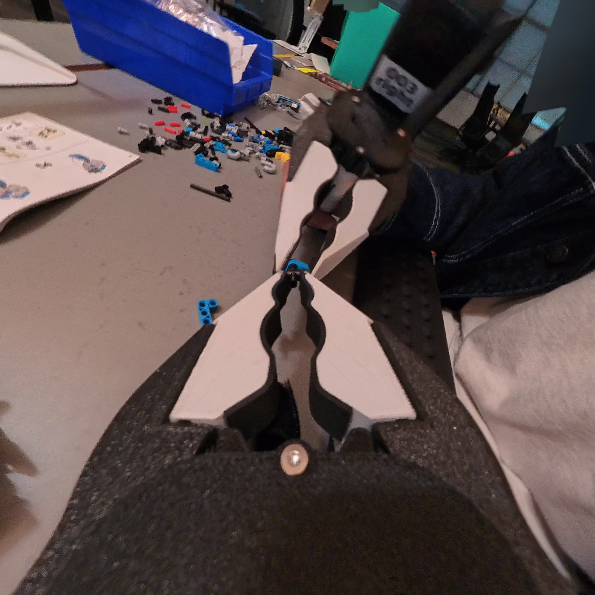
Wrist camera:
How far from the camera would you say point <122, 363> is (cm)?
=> Its depth is about 16.0cm.
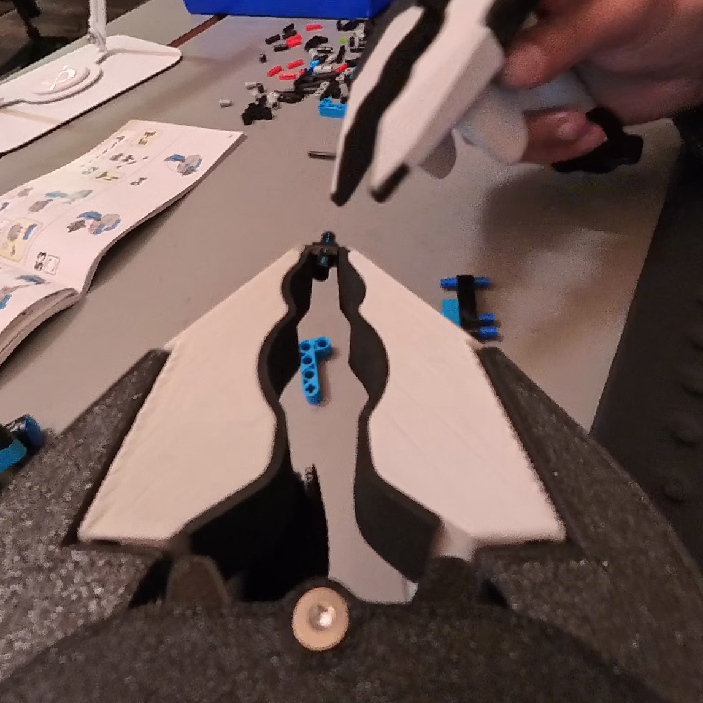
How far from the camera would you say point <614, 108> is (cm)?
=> Its depth is about 23.1cm.
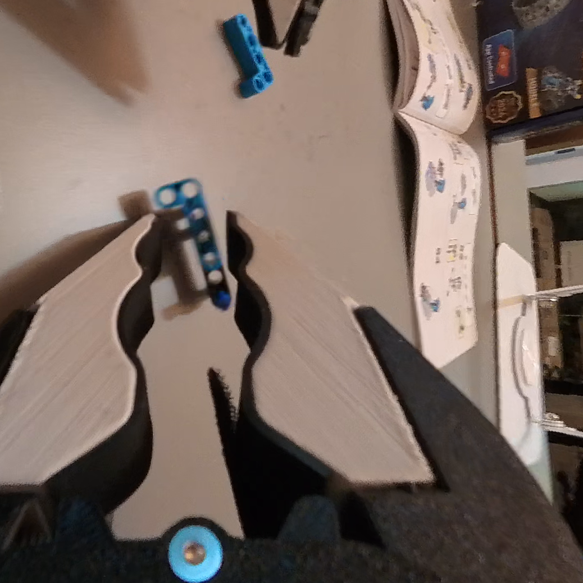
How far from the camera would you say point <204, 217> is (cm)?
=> Its depth is about 14.3cm.
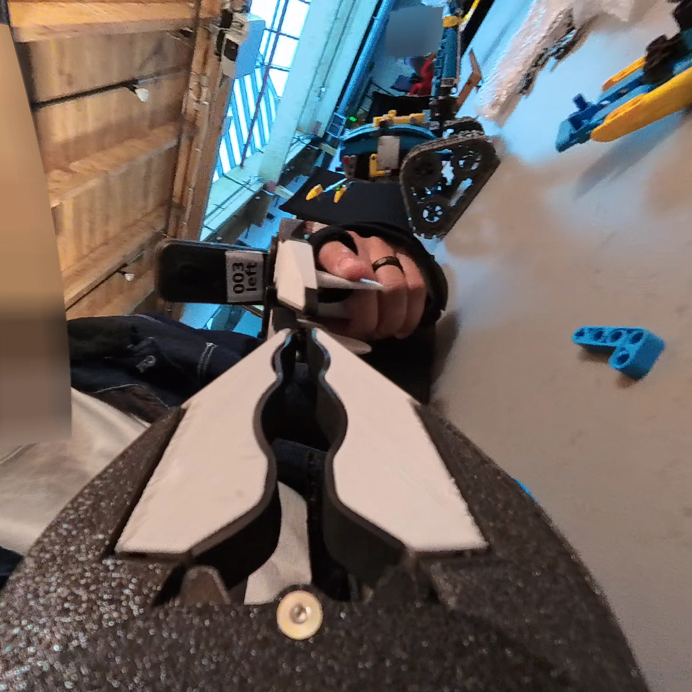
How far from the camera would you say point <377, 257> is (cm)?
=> Its depth is about 27.3cm.
